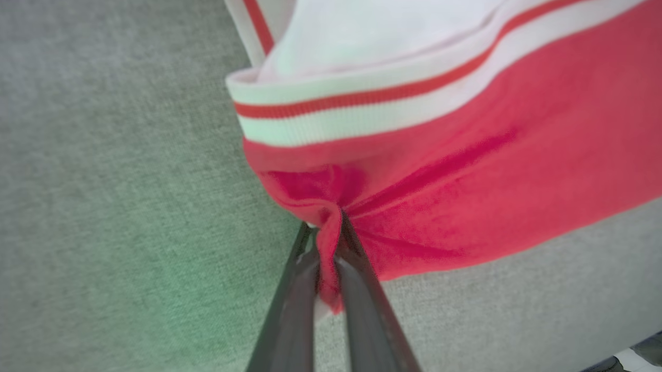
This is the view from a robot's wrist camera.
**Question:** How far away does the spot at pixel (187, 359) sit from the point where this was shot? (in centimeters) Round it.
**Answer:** approx. 10 cm

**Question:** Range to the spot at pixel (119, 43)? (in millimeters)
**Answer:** approx. 68 mm

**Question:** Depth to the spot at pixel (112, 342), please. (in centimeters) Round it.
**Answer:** approx. 9 cm

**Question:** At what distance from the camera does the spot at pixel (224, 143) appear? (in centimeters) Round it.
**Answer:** approx. 8 cm

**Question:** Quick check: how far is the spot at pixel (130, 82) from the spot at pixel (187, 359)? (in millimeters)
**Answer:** approx. 97 mm

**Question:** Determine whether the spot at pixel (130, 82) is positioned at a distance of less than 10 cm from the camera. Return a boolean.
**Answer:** true

